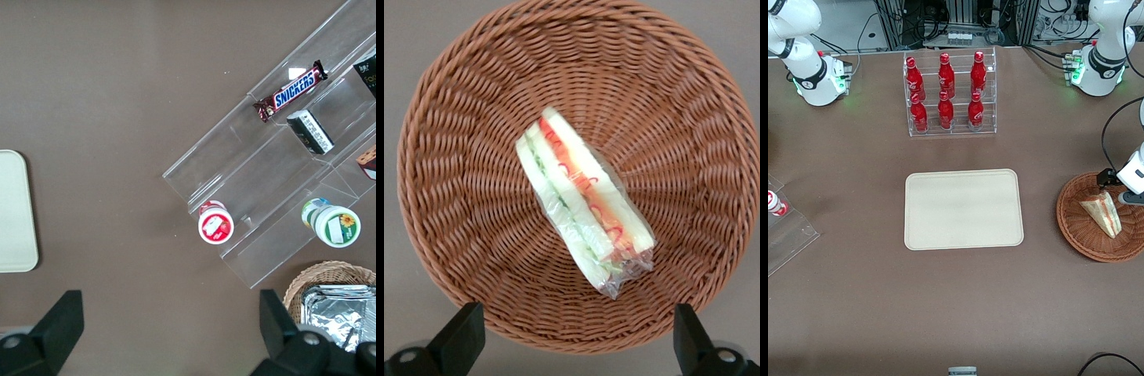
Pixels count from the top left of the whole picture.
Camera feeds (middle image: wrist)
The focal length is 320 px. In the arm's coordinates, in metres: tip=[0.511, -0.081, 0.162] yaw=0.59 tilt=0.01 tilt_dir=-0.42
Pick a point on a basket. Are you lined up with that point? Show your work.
Basket: at (462, 108)
Spot straight below the gripper: (585, 276)
Offset right in the image ≈ -0.105 m
Offset up in the image ≈ 0.114 m
Image right, in the arm's axes = (cos(yaw), sin(yaw)) = (cos(0.59), sin(0.59)) = (0.831, 0.556)
Image up, in the arm's axes = (-sin(yaw), cos(yaw)) = (-0.556, 0.831)
Move = offset right × image right + offset up × image up = -0.105 × (0.831, 0.556) + 0.114 × (-0.556, 0.831) = (-0.151, 0.036) m
New position = tip + move = (0.511, -0.081) + (-0.151, 0.036) = (0.360, -0.045) m
Length of the move = √((-0.151)² + 0.036²) = 0.155 m
Lined up (within 0.02 m)? 0.155 ≥ 0.02, so no
